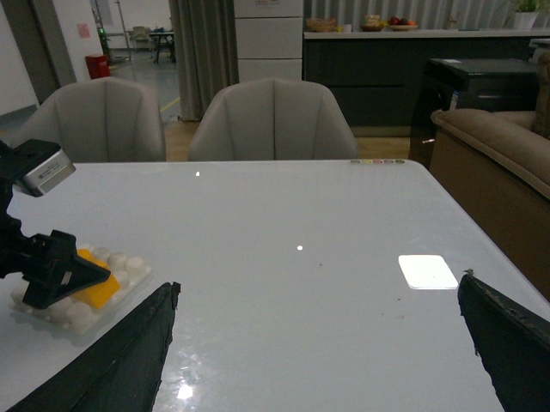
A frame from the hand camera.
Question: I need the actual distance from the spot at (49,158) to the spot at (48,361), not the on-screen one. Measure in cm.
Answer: 23.2cm.

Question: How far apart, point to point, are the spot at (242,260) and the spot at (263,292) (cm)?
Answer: 7.9cm.

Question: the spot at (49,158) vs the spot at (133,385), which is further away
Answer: The spot at (49,158).

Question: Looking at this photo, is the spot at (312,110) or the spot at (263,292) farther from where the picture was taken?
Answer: The spot at (312,110).

